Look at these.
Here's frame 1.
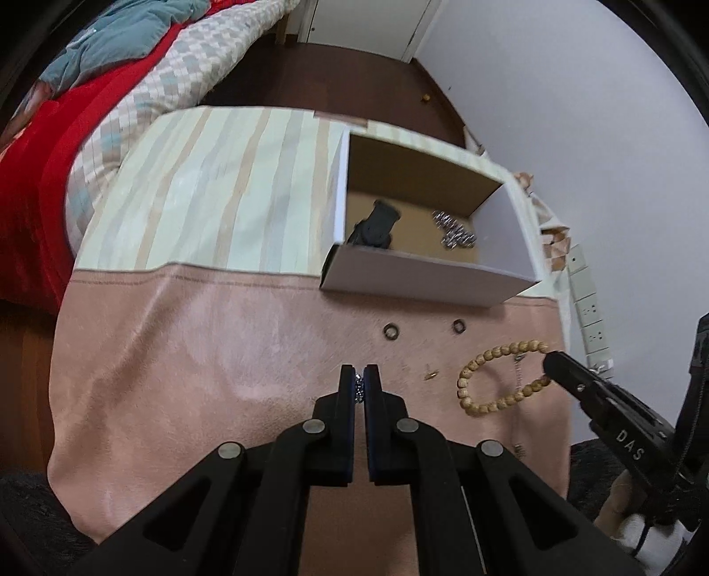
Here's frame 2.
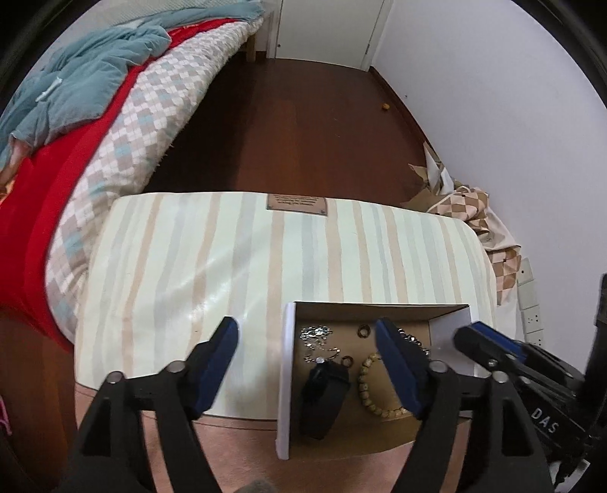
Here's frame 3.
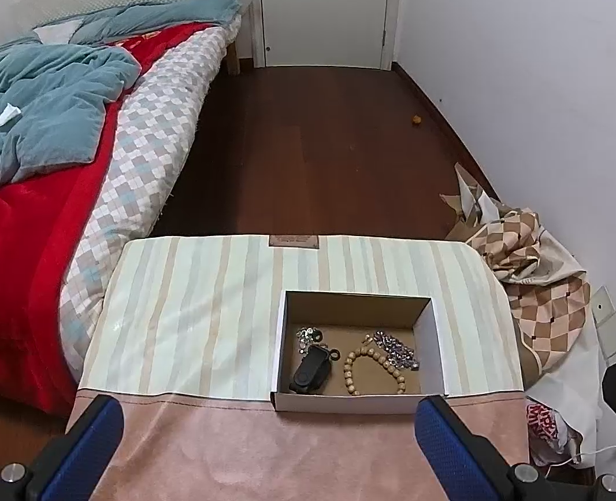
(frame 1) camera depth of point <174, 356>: 16.2 cm
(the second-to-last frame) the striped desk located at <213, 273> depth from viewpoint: 22.7 cm
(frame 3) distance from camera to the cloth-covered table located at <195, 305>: 44.5 cm
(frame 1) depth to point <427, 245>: 26.1 cm
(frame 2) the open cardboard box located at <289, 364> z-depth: 14.2 cm
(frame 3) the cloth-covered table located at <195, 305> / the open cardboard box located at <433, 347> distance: 30.2 cm
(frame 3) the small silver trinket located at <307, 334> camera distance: 42.7 cm
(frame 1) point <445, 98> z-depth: 127.4 cm
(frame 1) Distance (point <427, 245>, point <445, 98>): 164.7 cm
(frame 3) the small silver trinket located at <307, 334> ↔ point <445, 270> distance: 23.4 cm
